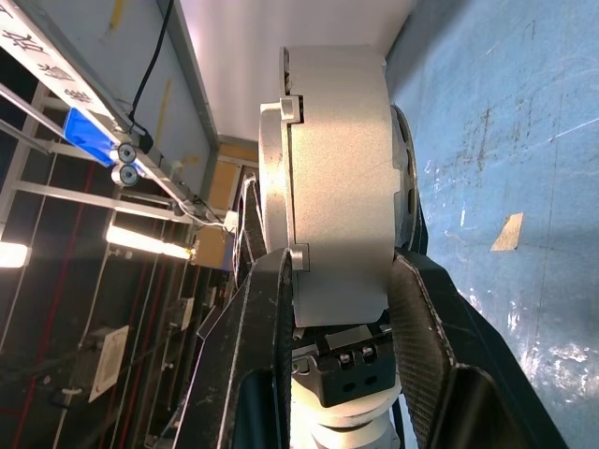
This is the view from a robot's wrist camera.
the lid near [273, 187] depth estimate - 4 inches
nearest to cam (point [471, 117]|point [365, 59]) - Point [365, 59]
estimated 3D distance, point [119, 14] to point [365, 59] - 20 inches
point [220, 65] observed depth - 33 inches
